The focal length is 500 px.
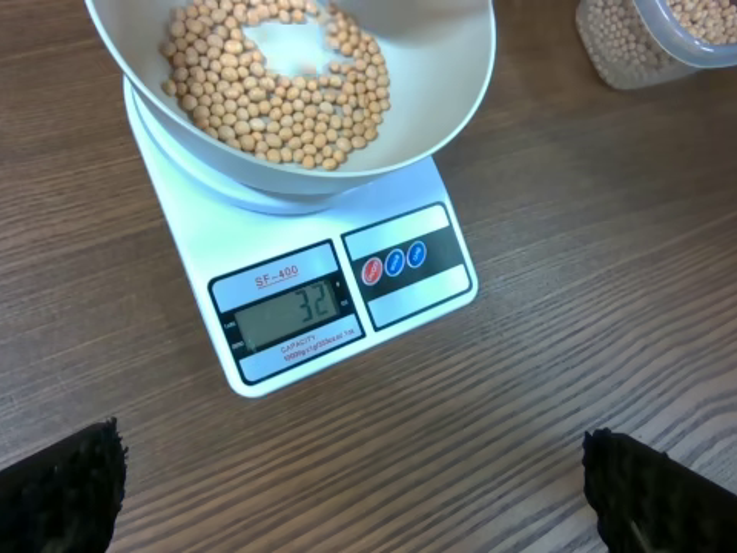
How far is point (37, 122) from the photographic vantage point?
25.1cm

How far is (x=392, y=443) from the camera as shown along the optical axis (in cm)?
27.5

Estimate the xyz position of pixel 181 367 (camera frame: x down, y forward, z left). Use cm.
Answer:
(4.6, 24.9, 9.3)

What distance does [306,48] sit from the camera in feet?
0.849

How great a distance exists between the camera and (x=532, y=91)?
0.360 metres

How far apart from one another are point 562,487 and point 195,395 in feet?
0.734

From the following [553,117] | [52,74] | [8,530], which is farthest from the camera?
[553,117]

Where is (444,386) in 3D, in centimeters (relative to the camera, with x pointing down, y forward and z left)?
(6.4, 29.2, -4.5)

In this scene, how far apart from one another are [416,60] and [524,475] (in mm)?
245

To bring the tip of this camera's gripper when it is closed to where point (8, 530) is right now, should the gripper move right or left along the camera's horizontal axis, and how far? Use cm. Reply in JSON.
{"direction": "left", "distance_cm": 4.6}

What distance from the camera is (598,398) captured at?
324 millimetres

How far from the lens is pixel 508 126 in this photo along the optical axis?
1.137 ft

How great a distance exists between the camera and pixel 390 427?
277 mm

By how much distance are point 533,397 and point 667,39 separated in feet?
0.794

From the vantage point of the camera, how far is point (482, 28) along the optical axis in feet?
0.738

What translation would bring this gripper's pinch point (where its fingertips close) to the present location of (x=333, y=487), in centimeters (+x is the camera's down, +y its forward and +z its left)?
(7.7, 16.6, 1.7)

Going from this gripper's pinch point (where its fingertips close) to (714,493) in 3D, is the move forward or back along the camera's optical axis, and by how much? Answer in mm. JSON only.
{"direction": "back", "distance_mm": 25}

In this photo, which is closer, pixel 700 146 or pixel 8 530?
pixel 8 530

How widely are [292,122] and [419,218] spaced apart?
0.089 m

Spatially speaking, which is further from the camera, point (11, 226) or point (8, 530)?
point (11, 226)

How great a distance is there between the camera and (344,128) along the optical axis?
25.6 cm

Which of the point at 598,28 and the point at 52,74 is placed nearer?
the point at 52,74

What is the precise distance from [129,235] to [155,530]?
0.470ft

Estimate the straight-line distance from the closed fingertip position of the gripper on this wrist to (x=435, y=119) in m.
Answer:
0.176

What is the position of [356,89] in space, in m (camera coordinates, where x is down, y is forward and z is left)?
(-0.097, 0.260, 0.006)

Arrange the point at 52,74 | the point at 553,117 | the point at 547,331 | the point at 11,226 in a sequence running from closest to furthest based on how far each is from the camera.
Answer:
the point at 11,226 → the point at 52,74 → the point at 547,331 → the point at 553,117

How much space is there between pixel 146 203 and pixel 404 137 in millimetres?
138
